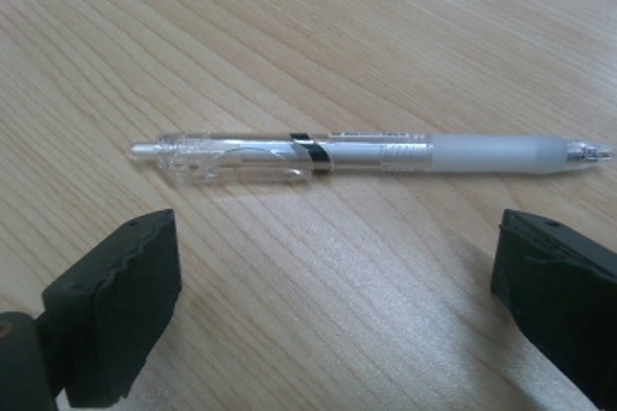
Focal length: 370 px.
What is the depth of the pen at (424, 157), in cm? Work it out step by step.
Physical size ~ 14.9 cm
Edges: (132, 157), (611, 157)
Size in pixels = 611 - 132 = 479 px
Depth = focal length * physical size / size in pixels = 370 * 14.9 / 479 = 11.5 cm
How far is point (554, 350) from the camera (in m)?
0.072
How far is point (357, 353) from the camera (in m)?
0.096
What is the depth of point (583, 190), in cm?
11.2
